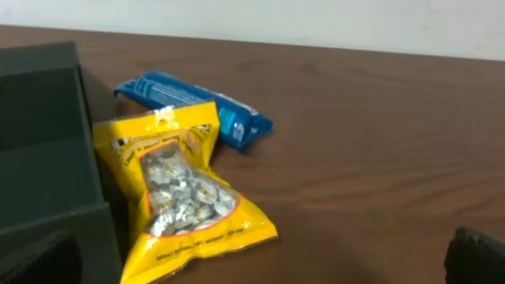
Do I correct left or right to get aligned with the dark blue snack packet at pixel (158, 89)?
Left
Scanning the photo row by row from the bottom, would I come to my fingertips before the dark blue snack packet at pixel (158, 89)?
Yes
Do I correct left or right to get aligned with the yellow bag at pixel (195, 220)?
Left
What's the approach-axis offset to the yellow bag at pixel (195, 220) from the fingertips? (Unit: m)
Around 0.143 metres
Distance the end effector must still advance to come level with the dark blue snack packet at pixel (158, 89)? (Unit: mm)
Around 310 millimetres
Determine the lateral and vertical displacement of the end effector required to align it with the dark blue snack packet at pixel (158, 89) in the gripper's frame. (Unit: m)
Left 0.110 metres and down 0.069 metres
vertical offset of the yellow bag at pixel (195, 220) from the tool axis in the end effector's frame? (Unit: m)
Down 0.106 metres
